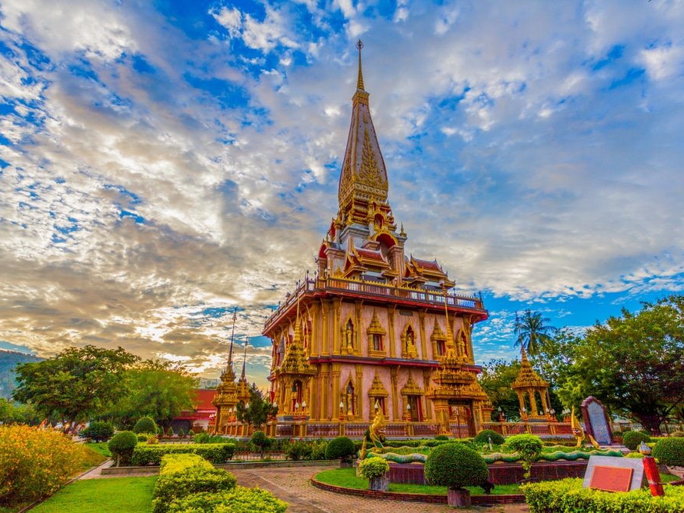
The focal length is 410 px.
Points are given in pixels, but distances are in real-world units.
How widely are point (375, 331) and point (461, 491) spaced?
19.1m

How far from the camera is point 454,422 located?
81.2 feet

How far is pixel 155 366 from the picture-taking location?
42.4m

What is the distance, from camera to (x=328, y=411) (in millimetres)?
24816

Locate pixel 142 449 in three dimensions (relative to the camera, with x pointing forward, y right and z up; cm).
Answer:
(1552, -750, -730)

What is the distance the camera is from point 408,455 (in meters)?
11.0

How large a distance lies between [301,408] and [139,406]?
75.1 ft

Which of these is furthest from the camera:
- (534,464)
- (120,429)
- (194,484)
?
(120,429)

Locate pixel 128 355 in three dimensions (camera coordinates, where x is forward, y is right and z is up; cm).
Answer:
(3028, -1564, -733)

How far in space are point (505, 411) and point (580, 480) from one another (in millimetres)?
37492

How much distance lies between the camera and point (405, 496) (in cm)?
938

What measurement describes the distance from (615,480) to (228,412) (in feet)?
85.6

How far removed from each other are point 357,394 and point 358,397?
0.70ft

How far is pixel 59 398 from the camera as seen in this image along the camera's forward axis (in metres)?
25.7

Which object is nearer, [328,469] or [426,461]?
[426,461]

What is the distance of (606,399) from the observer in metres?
28.1

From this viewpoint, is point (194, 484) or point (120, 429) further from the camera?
point (120, 429)

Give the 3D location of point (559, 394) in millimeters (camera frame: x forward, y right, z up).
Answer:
(31729, 17283, -10952)

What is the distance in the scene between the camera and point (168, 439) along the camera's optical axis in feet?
112

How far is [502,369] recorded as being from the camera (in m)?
41.6

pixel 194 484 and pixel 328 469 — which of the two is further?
pixel 328 469

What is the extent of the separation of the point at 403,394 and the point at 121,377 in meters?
19.6

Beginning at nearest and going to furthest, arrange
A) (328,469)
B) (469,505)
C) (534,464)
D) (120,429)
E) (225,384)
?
(469,505) → (534,464) → (328,469) → (225,384) → (120,429)
